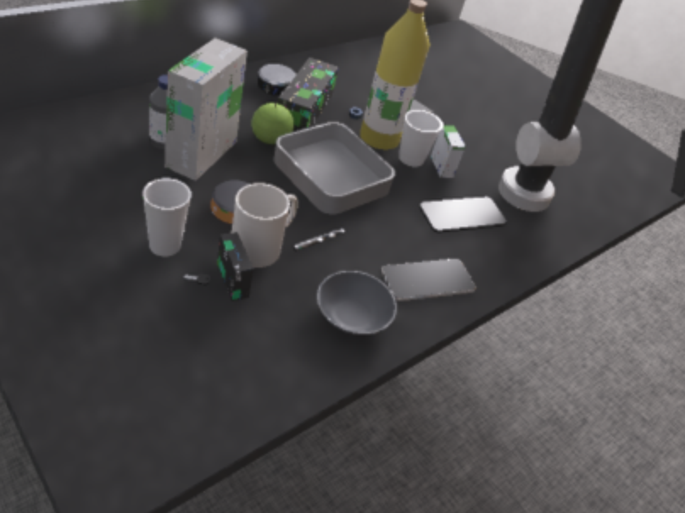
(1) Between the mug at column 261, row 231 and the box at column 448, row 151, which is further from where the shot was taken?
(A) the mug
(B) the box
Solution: (B) the box
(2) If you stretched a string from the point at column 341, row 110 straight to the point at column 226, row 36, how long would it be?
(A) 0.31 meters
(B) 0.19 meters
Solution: (A) 0.31 meters
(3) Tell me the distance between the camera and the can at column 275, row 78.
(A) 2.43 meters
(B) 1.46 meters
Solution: (B) 1.46 meters
